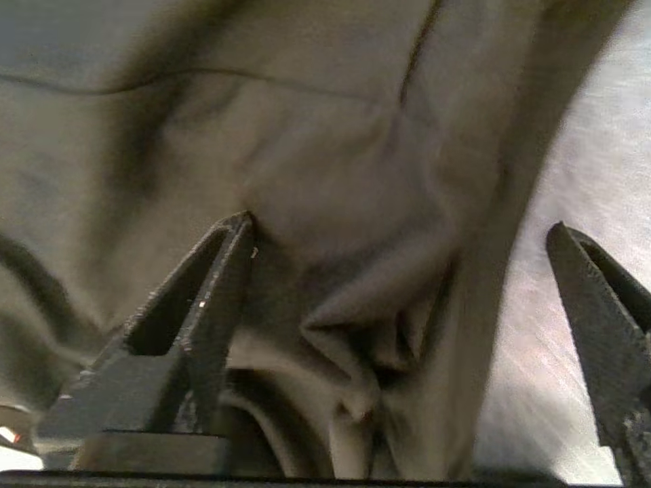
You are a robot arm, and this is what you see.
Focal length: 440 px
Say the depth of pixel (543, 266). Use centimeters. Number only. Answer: 10.0
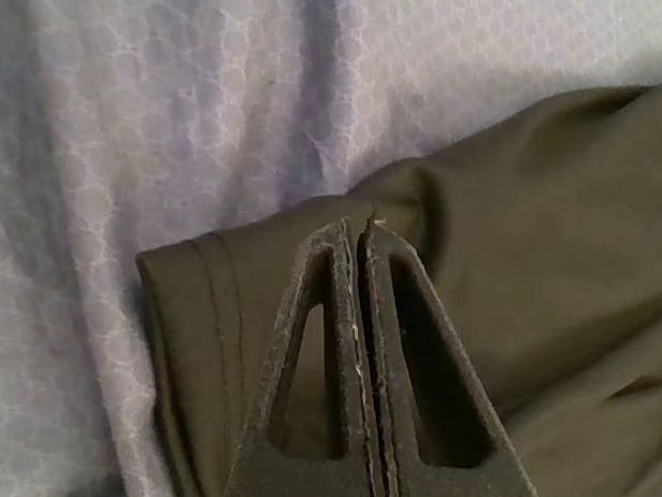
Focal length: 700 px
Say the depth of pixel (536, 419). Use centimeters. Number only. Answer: 25.2
